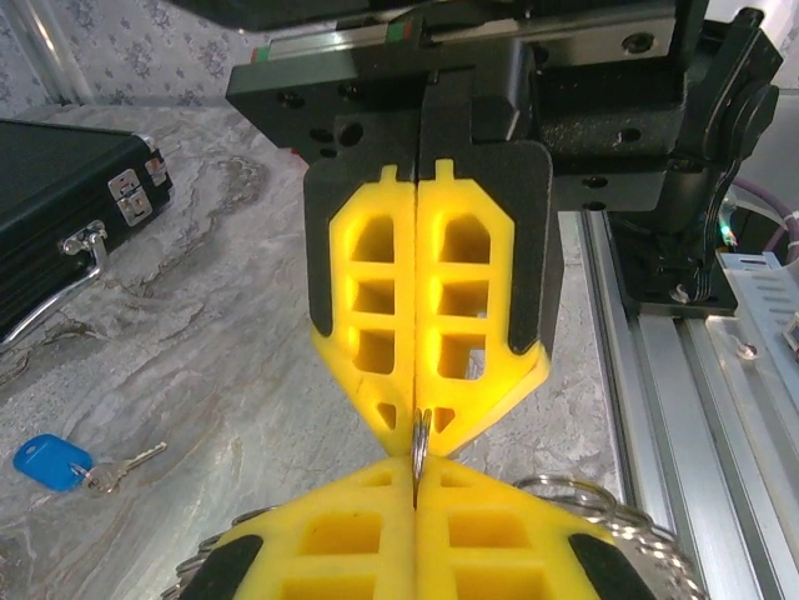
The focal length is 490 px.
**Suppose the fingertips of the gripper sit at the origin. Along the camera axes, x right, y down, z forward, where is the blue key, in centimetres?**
[-19.3, 4.8, 16.5]

